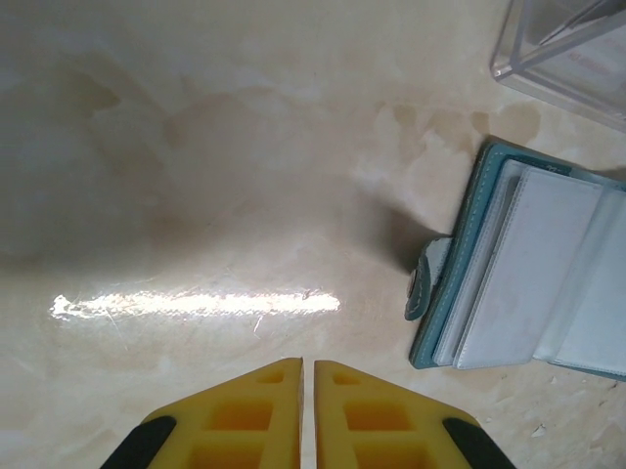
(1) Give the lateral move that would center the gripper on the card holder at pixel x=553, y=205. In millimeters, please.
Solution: right 106
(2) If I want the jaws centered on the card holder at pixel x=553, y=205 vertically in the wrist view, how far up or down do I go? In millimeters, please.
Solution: up 11
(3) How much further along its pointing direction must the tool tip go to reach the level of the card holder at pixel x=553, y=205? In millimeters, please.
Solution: 87
